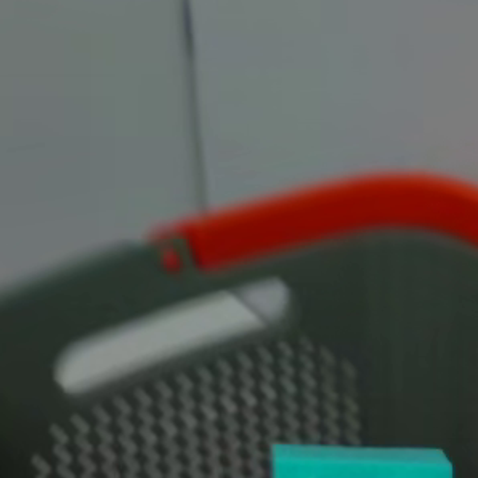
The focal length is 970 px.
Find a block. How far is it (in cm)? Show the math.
Location: (305, 470)
Opposite edges: (273, 469), (451, 469)
Size in the image = 451 - 273 = 178 px
Actual size ≈ 4.3 cm
Depth = focal length · actual size / size in the image = 970 · 4.3 / 178 = 23.4 cm
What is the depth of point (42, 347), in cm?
39.6
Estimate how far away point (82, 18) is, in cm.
63.0
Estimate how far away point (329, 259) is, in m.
0.440
